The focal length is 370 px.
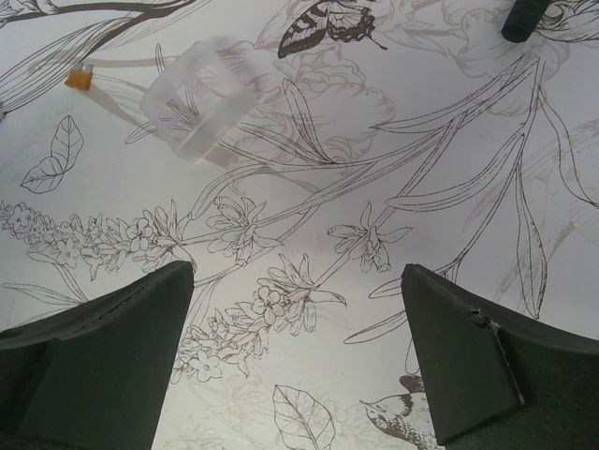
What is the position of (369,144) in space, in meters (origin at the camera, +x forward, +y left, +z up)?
(0.212, -0.039, 0.047)

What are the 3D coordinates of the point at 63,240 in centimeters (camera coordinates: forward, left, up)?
(26.3, 17.3, -1.0)

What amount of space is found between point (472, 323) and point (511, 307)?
11.9 centimetres

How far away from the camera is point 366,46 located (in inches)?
8.54

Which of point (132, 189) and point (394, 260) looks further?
point (132, 189)

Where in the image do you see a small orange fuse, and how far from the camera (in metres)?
(79, 78), 0.267 metres

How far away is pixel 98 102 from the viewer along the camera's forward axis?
10.38 inches

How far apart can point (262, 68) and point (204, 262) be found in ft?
0.419

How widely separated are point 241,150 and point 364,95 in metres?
0.082

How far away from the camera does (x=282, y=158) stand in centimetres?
22.5

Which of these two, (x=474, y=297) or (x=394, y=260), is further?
(x=394, y=260)

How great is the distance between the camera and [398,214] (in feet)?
0.674

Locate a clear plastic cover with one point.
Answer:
[201, 98]

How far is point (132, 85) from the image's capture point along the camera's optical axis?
0.844 ft

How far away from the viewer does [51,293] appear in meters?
0.262

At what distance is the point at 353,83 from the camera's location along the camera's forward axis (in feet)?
0.713

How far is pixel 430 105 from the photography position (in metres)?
0.205

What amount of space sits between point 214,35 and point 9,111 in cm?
18.0
